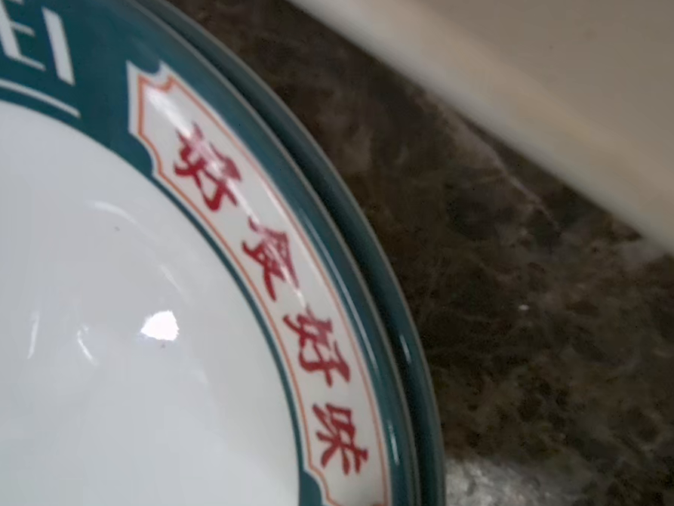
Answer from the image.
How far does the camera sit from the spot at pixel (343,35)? approximately 106 millimeters
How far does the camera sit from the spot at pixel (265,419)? approximately 104 millimeters
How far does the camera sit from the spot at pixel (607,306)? approximately 99 millimeters
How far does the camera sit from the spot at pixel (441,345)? approximately 109 millimeters
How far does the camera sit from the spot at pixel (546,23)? approximately 92 millimeters
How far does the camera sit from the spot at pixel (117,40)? approximately 87 millimeters
